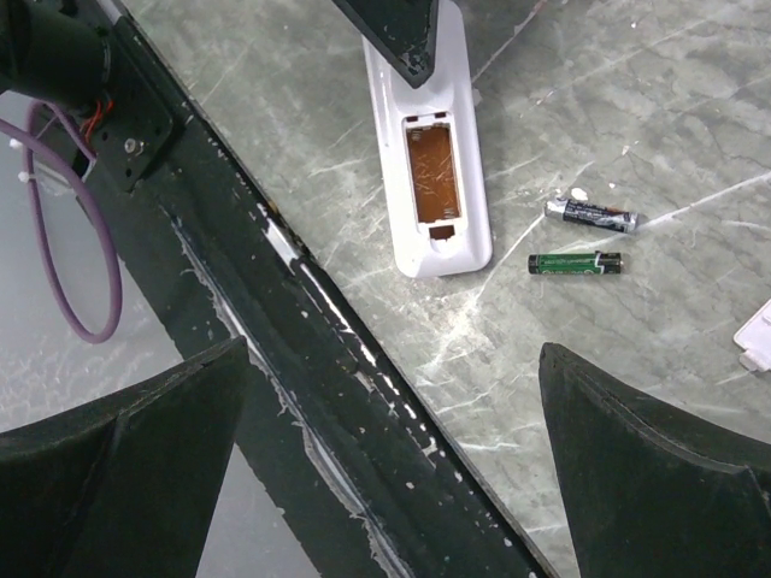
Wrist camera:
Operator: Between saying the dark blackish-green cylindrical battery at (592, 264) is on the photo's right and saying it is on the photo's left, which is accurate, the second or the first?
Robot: the first
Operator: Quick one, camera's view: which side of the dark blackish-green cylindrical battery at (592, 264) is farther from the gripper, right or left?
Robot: right
